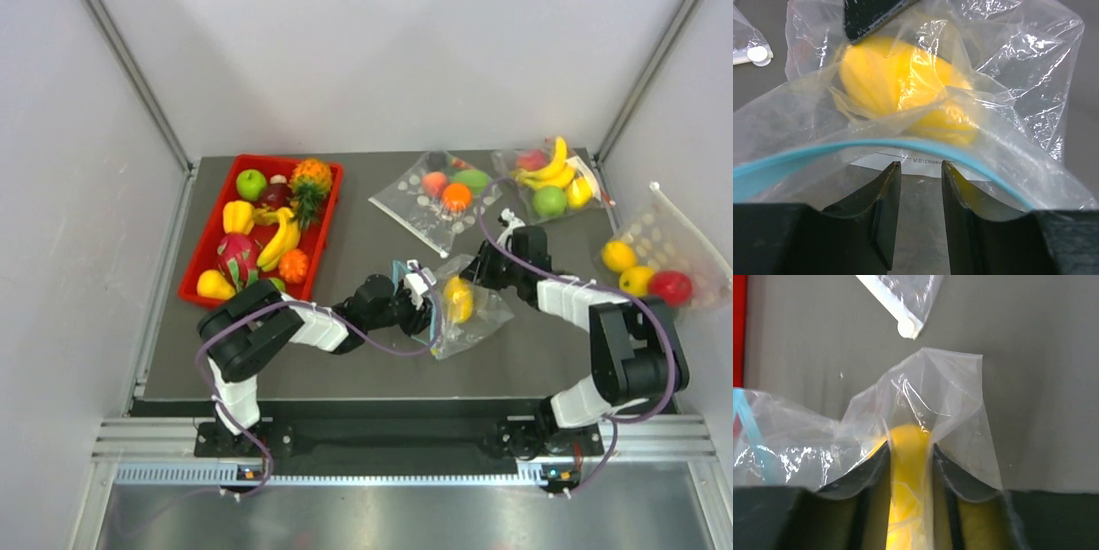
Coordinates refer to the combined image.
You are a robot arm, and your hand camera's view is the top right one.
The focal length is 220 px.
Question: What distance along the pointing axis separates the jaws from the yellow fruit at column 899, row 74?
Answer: 6.0 cm

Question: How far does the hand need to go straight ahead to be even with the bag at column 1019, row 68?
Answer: 11.2 cm

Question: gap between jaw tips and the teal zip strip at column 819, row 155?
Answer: 7.9 cm

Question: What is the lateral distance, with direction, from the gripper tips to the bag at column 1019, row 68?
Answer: Right: 9.6 cm

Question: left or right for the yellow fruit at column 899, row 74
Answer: Left

